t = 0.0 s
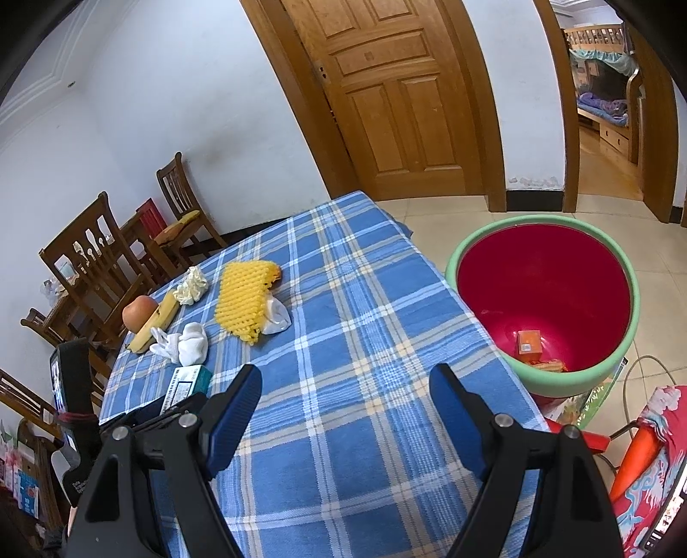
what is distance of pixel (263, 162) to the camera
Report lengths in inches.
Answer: ~54.9 inches.
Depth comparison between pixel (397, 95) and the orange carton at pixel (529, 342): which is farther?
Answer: Pixel (397, 95).
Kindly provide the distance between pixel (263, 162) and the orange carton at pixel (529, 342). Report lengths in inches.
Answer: ~62.5 inches.
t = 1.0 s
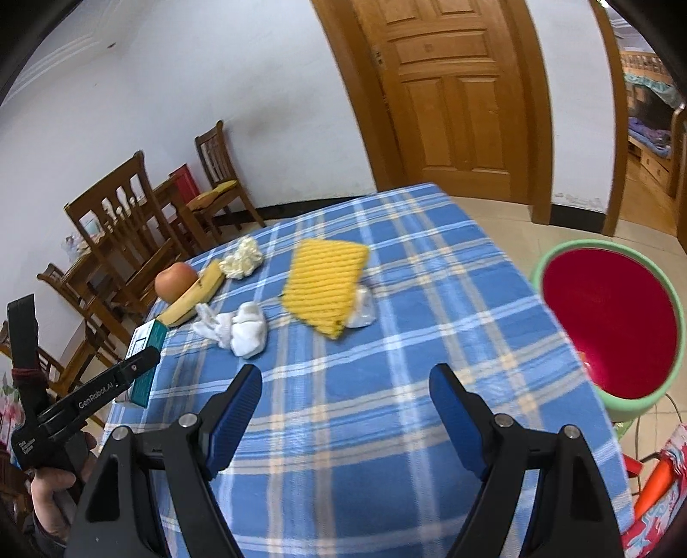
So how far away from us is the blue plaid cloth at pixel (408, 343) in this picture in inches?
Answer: ~8.3 inches.
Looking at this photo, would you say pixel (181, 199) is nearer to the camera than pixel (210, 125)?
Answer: Yes.
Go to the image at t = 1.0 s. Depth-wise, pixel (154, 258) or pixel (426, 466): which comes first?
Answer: Pixel (426, 466).
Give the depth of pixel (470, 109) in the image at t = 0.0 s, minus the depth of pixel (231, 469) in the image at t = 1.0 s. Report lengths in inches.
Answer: 32.4 inches.
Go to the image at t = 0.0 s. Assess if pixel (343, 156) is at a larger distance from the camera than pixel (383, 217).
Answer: Yes.
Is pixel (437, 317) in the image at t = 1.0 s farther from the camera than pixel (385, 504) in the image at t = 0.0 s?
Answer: Yes.
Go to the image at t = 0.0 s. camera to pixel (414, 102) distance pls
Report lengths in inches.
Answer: ~42.5 inches.
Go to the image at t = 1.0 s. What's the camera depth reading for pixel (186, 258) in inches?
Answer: ~42.4 inches.
